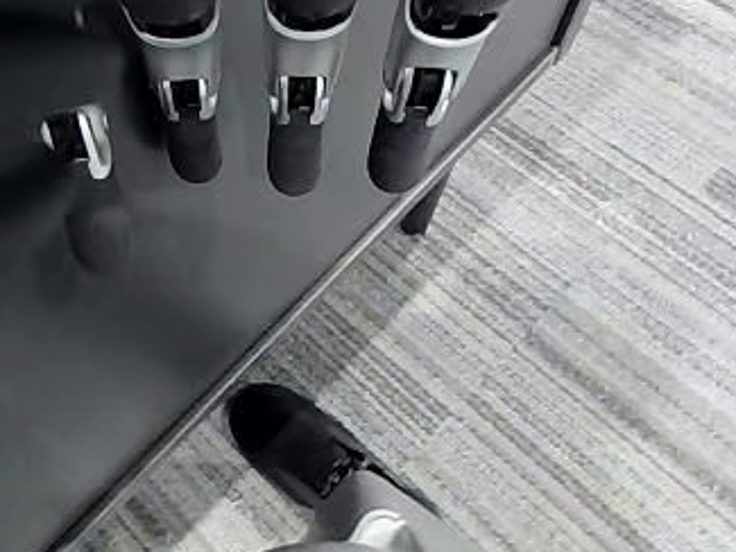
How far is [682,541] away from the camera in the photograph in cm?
54.9

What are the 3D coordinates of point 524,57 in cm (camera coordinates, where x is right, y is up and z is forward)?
(8.3, 11.9, 41.3)

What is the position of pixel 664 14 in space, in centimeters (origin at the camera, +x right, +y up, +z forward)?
(27.0, 24.3, 72.6)

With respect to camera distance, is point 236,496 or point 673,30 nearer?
point 236,496

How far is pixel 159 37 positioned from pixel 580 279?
0.54m

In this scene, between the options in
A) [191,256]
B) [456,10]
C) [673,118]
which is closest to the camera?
[456,10]

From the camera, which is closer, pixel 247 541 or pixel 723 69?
pixel 247 541

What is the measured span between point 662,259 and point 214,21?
1.839 feet

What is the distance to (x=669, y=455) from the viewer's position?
22.49 inches

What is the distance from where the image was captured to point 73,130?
140mm

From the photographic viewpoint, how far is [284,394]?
0.57 m

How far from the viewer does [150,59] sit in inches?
5.53

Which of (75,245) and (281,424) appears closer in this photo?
(75,245)

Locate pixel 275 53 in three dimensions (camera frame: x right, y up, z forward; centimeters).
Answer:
(-2.0, 4.7, 14.8)

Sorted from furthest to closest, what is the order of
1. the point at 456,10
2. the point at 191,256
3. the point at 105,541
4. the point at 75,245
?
the point at 105,541
the point at 191,256
the point at 75,245
the point at 456,10

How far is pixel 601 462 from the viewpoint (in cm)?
56.8

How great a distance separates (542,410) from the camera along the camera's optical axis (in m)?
0.58

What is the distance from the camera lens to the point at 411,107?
16.5cm

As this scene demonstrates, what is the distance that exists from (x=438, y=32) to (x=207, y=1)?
0.144 feet

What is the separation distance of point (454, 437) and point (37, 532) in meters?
0.35

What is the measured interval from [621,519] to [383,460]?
6.75 inches

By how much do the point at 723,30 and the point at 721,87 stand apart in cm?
6.4

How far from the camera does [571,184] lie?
0.66 metres
